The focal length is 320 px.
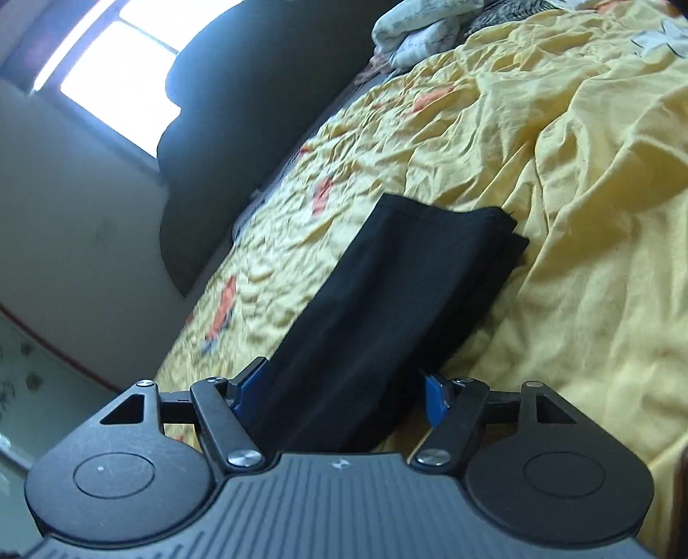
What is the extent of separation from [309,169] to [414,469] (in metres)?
0.593

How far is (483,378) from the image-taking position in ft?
0.387

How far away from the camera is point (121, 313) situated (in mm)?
1351

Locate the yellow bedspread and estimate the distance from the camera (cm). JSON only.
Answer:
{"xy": [581, 215], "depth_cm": 9.9}

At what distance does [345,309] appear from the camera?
17.9cm

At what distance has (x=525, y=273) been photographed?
12.2cm

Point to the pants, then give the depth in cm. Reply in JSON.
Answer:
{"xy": [387, 301], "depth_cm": 15.8}

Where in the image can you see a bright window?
(116,73)

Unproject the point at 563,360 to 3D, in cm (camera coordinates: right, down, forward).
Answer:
(7.6, 2.5, 8.9)

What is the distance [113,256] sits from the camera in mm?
1272

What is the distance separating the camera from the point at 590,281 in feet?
0.296

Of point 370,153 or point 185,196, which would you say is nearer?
point 370,153

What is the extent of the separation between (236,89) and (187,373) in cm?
130.9

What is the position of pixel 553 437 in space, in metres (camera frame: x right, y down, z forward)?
(0.046, 0.033, 0.053)

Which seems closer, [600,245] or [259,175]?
[600,245]

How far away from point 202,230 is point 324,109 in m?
0.821

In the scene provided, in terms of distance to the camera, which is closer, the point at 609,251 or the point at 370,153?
the point at 609,251

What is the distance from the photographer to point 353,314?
0.174 meters

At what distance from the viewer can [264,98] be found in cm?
127.7

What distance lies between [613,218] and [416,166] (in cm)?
17.3
